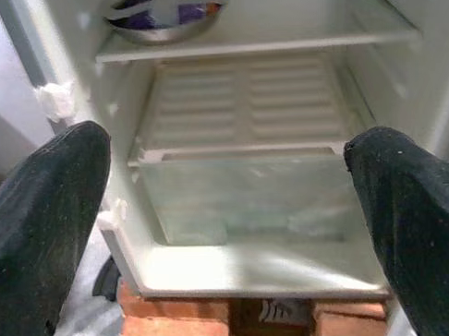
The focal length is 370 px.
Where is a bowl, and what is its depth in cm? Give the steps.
Location: (163, 8)
Edges: (110, 25), (225, 3)
Apparent span = sqrt((225 - 110)^2 + (25 - 3)^2) = 117 px
Actual span ≈ 14.8 cm
Distance from the camera = focal length * actual span / apparent span = 370 * 14.8 / 117 = 46.8 cm
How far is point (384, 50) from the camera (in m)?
0.50
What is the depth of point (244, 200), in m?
0.61
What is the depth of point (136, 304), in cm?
70.0
